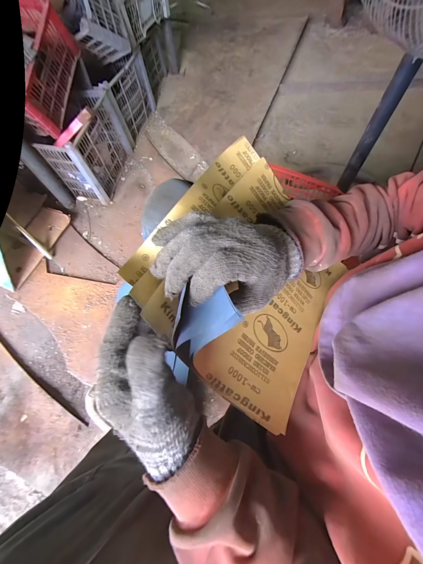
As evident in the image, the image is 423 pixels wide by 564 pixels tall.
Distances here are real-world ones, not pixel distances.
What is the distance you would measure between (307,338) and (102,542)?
0.310m

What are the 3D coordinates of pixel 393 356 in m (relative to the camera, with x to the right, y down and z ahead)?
(0.140, 0.057, 0.185)

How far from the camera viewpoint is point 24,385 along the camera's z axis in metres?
0.675

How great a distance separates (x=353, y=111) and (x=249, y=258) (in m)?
1.286

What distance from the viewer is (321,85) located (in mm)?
1144

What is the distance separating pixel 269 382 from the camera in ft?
0.993

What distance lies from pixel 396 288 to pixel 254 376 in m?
0.182

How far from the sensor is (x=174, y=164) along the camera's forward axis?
990 mm

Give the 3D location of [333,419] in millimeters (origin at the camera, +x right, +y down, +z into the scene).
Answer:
(120, 135, 235)

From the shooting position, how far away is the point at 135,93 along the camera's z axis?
0.958 meters

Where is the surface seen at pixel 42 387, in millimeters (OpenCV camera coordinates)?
(-475, 296, 672)

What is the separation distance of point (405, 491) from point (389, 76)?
5.219 ft

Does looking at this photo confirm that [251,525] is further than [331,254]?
No

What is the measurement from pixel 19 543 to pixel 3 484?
1.993 ft

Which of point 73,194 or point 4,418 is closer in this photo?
point 4,418

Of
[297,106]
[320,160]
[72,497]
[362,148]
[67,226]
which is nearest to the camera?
[72,497]

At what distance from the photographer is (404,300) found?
18.7cm

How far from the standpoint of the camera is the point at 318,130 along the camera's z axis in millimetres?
993

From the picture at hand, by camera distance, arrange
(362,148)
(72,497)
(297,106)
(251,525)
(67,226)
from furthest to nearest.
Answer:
(297,106) → (67,226) → (362,148) → (72,497) → (251,525)

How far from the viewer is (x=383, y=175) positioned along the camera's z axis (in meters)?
0.976

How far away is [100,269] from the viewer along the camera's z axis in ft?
2.685

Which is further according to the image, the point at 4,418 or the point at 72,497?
the point at 4,418

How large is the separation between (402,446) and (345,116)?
1345 millimetres
